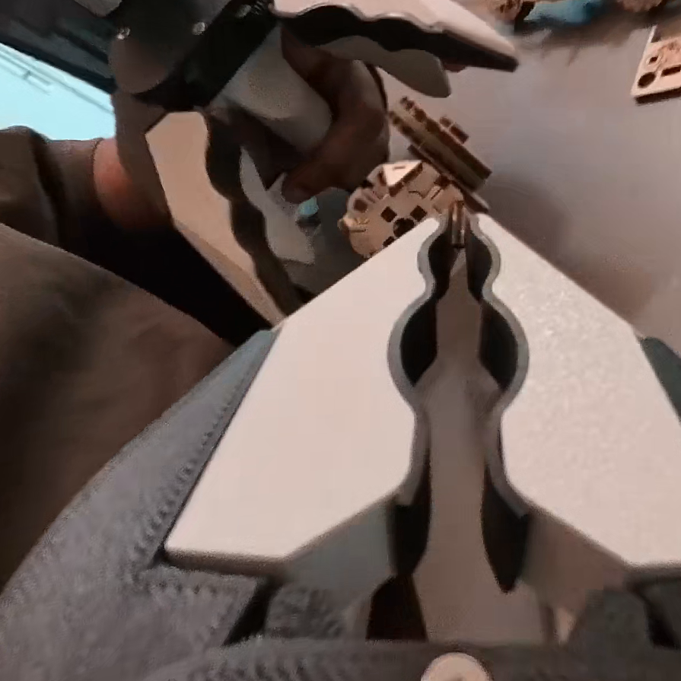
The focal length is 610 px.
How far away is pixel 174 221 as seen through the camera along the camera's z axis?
21.7 centimetres

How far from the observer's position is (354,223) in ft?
0.55

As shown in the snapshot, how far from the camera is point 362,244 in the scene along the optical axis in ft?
0.55

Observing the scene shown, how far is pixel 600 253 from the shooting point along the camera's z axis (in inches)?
7.28

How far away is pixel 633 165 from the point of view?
0.611ft

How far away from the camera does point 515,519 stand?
0.07m

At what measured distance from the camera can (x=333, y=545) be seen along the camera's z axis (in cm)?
7.0
